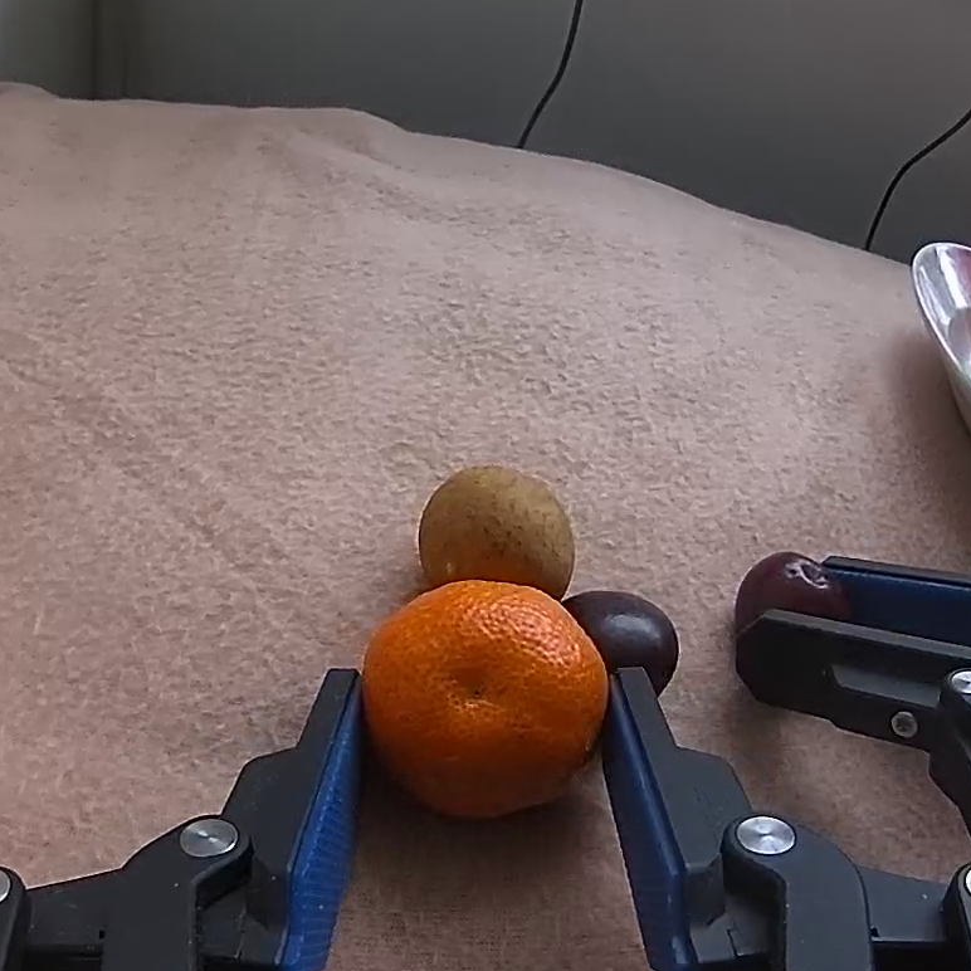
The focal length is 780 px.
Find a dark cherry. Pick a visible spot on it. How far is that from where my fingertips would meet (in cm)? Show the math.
Where the fingertips would meet: at (486, 693), depth ≈ 13.1 cm
Dark cherry: at (630, 634), depth ≈ 12.9 cm
Ahead = object depth − fingertip depth = 12.9 − 13.1 = -0.2 cm
Right of the fingertips ≈ 2.5 cm
Down from the fingertips ≈ -1.1 cm
Straight-line distance = √(ahead² + right² + down²) = √((-0.2)² + 2.5² + (-1.1)²) = 2.7 cm
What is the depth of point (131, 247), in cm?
19.3
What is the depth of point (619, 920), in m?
0.107
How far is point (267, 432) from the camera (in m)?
0.161
